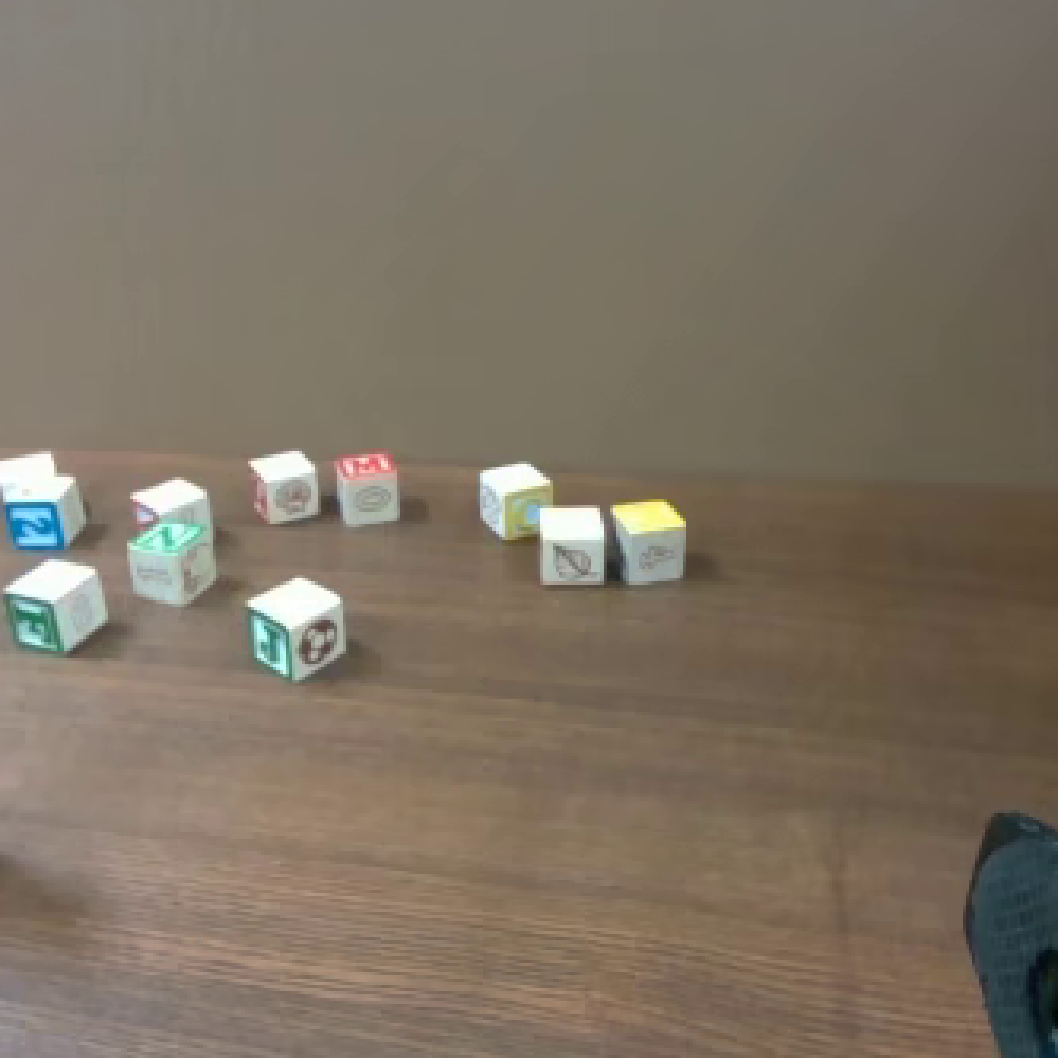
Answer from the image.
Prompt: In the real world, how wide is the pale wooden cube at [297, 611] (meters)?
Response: Probably around 0.040 meters.

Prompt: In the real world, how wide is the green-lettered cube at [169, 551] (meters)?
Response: Probably around 0.039 meters.

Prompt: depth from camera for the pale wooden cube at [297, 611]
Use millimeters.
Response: About 443 millimeters.

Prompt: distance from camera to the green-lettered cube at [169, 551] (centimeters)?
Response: It's about 49.4 centimeters away.

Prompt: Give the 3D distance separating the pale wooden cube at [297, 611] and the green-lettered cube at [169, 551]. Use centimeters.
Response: Roughly 9.0 centimeters.

